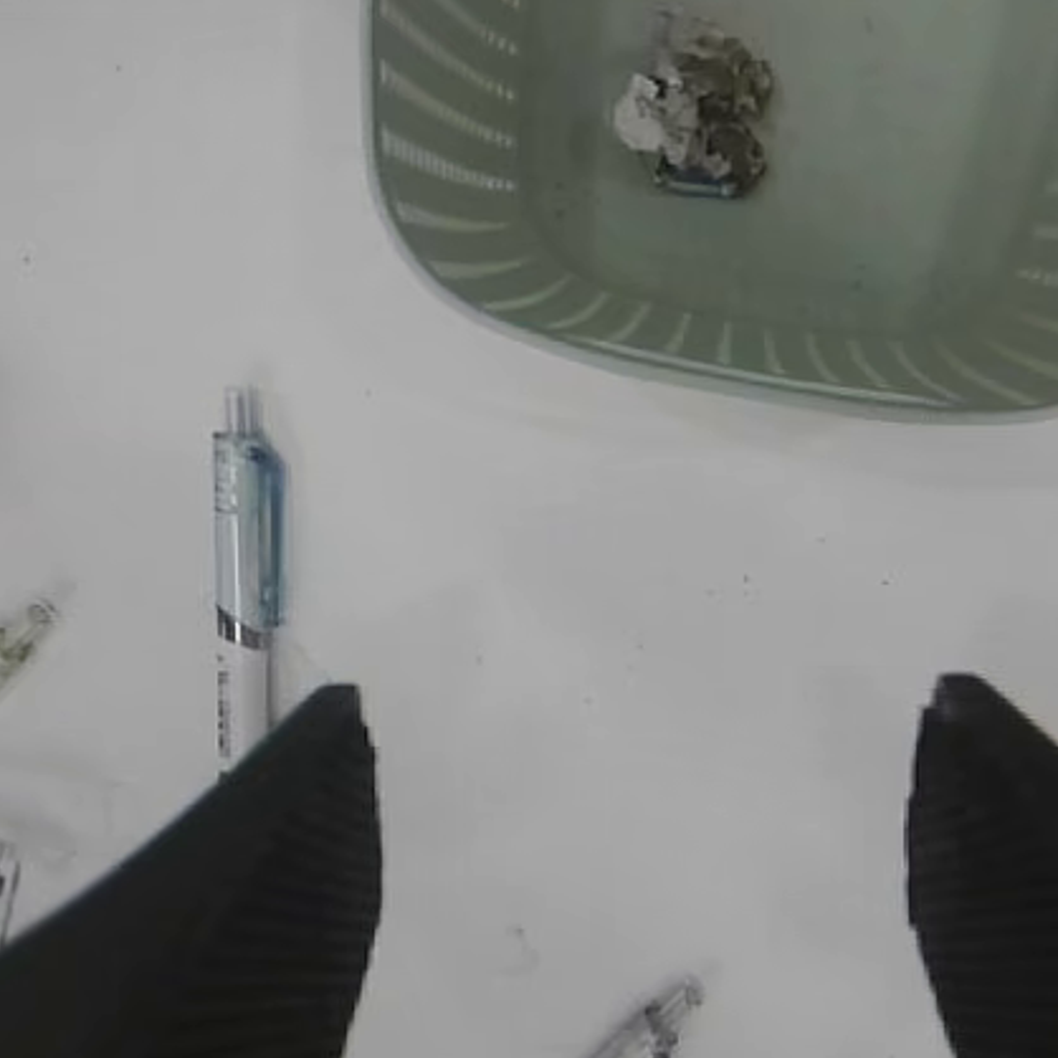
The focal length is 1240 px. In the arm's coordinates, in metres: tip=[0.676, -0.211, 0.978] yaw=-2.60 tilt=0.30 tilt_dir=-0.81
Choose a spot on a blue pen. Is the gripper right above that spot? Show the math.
Blue pen: pixel (246, 464)
Spot straight below the gripper: (672, 453)
Error right in the image ~ -0.104 m
Error up in the image ~ -0.002 m
Image right, in the arm's axes = (cos(yaw), sin(yaw)) = (cos(-2.60), sin(-2.60)) = (-0.857, -0.516)
Image up, in the arm's axes = (-sin(yaw), cos(yaw)) = (0.516, -0.857)
Move = error right * image right + error up * image up = -0.104 * (-0.857, -0.516) + (-0.002) * (0.516, -0.857) = (0.088, 0.055) m
Target = tip + move = (0.676, -0.211) + (0.088, 0.055) = (0.764, -0.156) m
Distance to move = sqrt(0.088**2 + 0.055**2) = 0.104 m
Lined up (within 0.02 m)? 0.104 >= 0.02, so no
